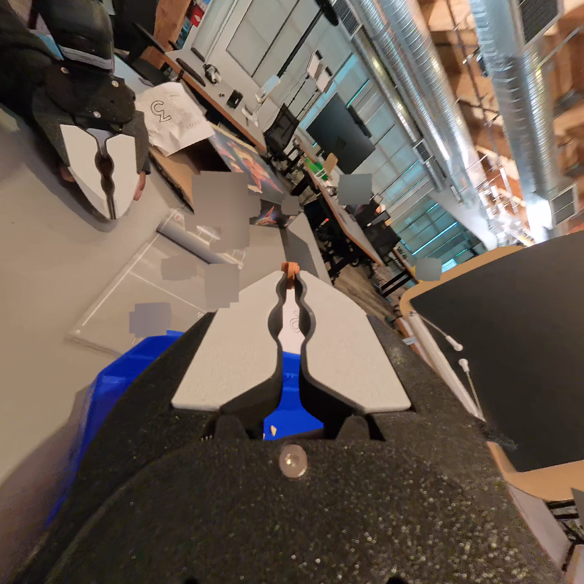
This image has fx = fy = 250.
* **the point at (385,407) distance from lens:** 6 cm.
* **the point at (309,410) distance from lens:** 8 cm.
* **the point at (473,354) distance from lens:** 37 cm.
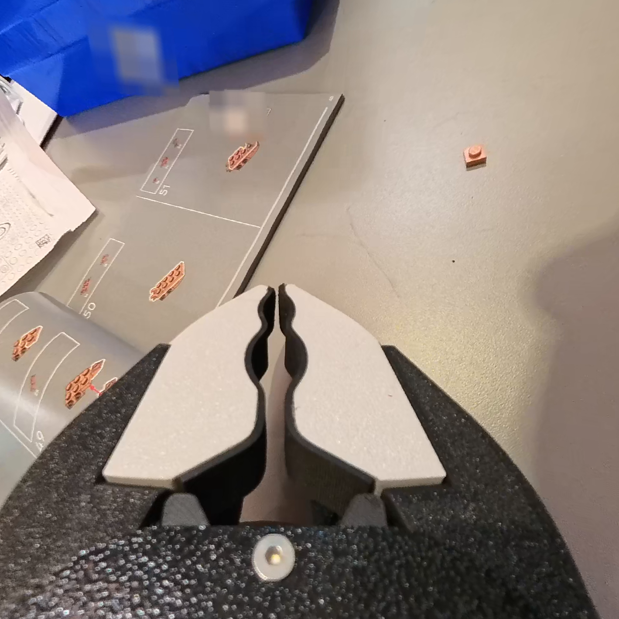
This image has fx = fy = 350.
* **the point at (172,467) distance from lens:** 6 cm.
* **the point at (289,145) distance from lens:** 21 cm.
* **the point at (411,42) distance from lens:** 21 cm.
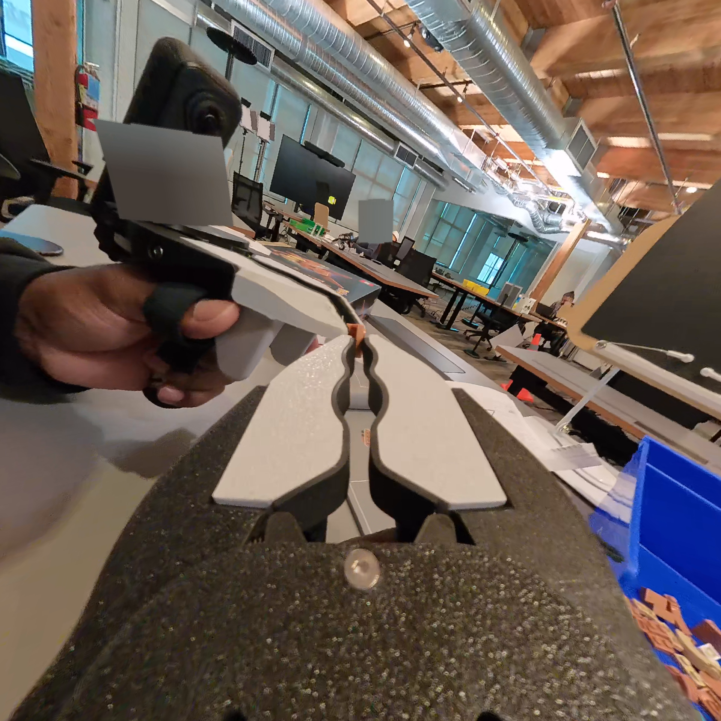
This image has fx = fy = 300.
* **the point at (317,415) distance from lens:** 9 cm.
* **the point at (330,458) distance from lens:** 7 cm.
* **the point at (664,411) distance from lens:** 198 cm.
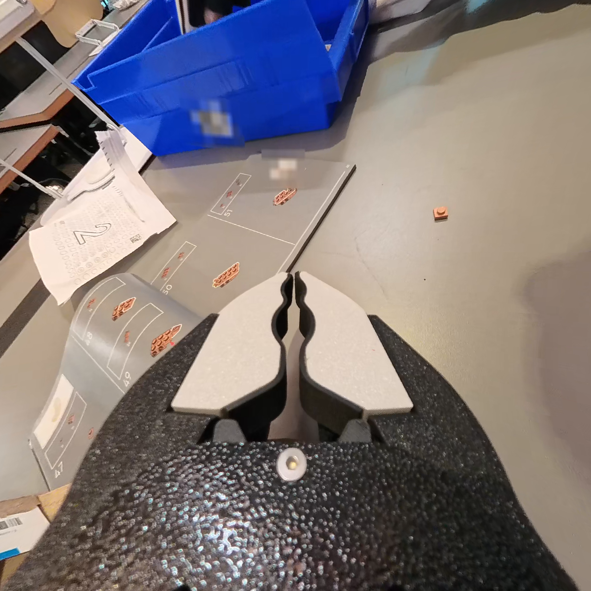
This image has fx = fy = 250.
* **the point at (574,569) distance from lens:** 9 cm.
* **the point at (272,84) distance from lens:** 23 cm.
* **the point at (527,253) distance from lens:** 14 cm.
